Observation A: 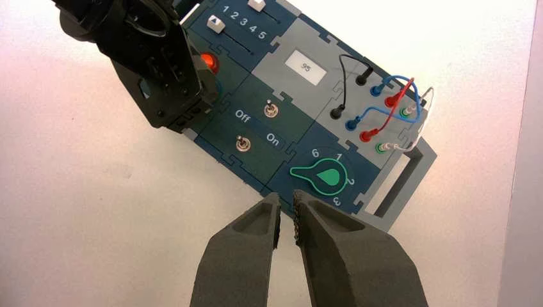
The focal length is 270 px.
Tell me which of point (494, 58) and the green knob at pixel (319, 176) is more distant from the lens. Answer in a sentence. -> Point (494, 58) is more distant.
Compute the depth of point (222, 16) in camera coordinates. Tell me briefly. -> Estimated at 34.8 centimetres.
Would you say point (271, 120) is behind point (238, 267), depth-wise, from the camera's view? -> Yep.
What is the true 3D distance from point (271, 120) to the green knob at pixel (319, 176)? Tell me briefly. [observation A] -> 8.9 centimetres
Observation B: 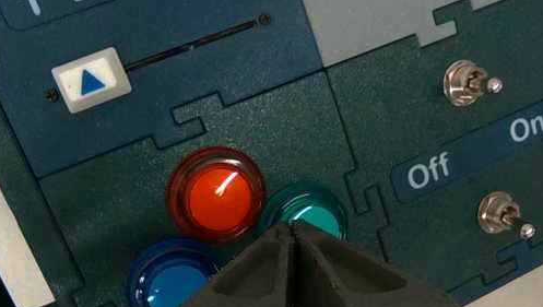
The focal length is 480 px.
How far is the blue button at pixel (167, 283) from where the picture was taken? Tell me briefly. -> Depth: 14.8 centimetres.
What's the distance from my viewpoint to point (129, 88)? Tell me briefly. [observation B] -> Around 14.0 centimetres.
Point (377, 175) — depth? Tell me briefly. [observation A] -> Roughly 32.4 centimetres from the viewpoint.
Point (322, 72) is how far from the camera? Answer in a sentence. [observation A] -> I'd say 34.3 centimetres.
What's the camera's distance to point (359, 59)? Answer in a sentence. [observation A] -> The camera is 34.1 centimetres from point (359, 59).
